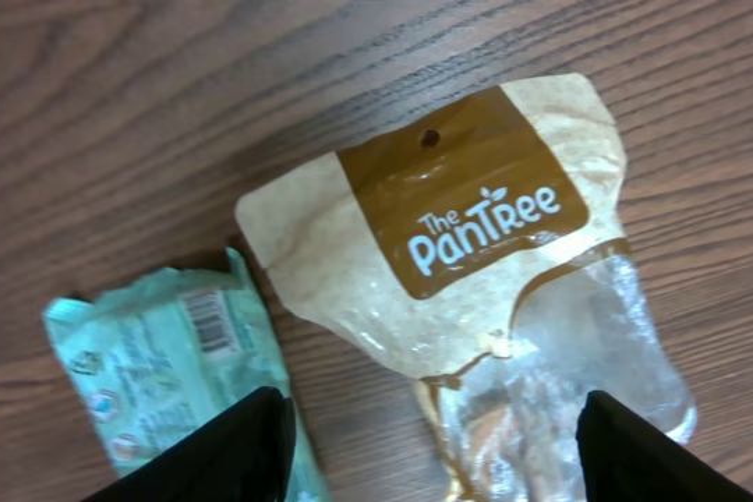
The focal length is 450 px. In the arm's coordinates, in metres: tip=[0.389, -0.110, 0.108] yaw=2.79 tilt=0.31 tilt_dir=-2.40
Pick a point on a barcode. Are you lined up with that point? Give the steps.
Barcode: pixel (204, 304)
Where the gripper would land: (402, 319)
Offset right in the picture ~ -0.075 m
Offset up in the picture ~ -0.003 m
Picture right, in the arm's axes = (cos(yaw), sin(yaw)) = (cos(2.79), sin(2.79)) = (-0.939, 0.344)
Picture up, in the arm's axes = (-sin(yaw), cos(yaw)) = (-0.344, -0.939)
Move = offset right * picture right + offset up * picture up = -0.075 * (-0.939, 0.344) + (-0.003) * (-0.344, -0.939) = (0.071, -0.023) m
New position = tip + move = (0.389, -0.110) + (0.071, -0.023) = (0.460, -0.133) m
Length of the move = sqrt(0.071**2 + (-0.023)**2) = 0.075 m
Lined up (within 0.02 m)? 0.075 >= 0.02, so no
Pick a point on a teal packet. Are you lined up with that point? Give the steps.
Teal packet: pixel (168, 350)
Where the gripper would land: (402, 319)
Offset right in the picture ~ -0.090 m
Offset up in the picture ~ -0.020 m
Picture right, in the arm's axes = (cos(yaw), sin(yaw)) = (cos(2.79), sin(2.79)) = (-0.939, 0.344)
Picture up, in the arm's axes = (-sin(yaw), cos(yaw)) = (-0.344, -0.939)
Move = offset right * picture right + offset up * picture up = -0.090 * (-0.939, 0.344) + (-0.020) * (-0.344, -0.939) = (0.091, -0.012) m
New position = tip + move = (0.389, -0.110) + (0.091, -0.012) = (0.480, -0.122) m
Length of the move = sqrt(0.091**2 + (-0.012)**2) = 0.092 m
Lined up (within 0.02 m)? 0.092 >= 0.02, so no
